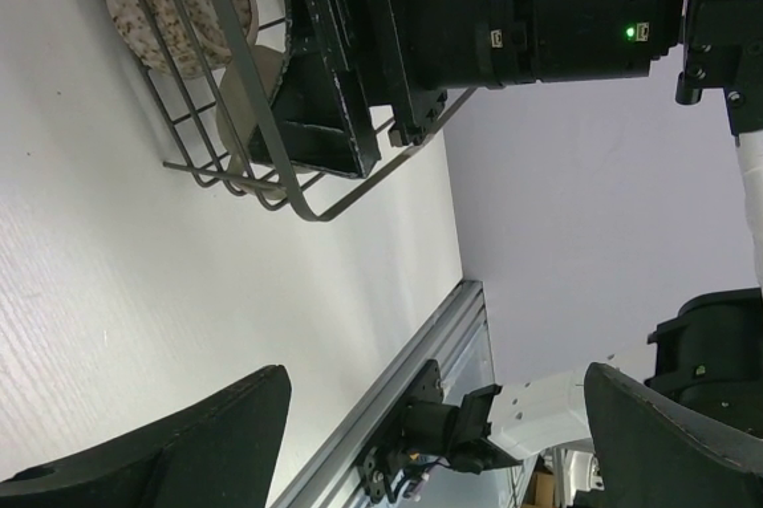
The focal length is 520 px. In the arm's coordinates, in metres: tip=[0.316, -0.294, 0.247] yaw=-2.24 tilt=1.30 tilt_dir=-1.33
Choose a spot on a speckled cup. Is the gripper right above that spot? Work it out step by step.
Speckled cup: at (130, 31)
Spot straight below the gripper: (4, 351)
Offset right in the image ~ 0.038 m
Offset up in the image ~ 0.164 m
Image right, in the arm's axes = (cos(yaw), sin(yaw)) = (cos(-2.24), sin(-2.24)) = (-0.620, -0.784)
Image up, in the arm's axes = (-sin(yaw), cos(yaw)) = (0.784, -0.620)
Move = offset right * image right + offset up * image up = 0.038 * (-0.620, -0.784) + 0.164 * (0.784, -0.620) = (0.105, -0.131) m
Target = tip + move = (0.316, -0.294) + (0.105, -0.131) = (0.421, -0.425) m
Distance to move = sqrt(0.105**2 + (-0.131)**2) = 0.168 m
Lined up (within 0.02 m)? 0.168 >= 0.02, so no
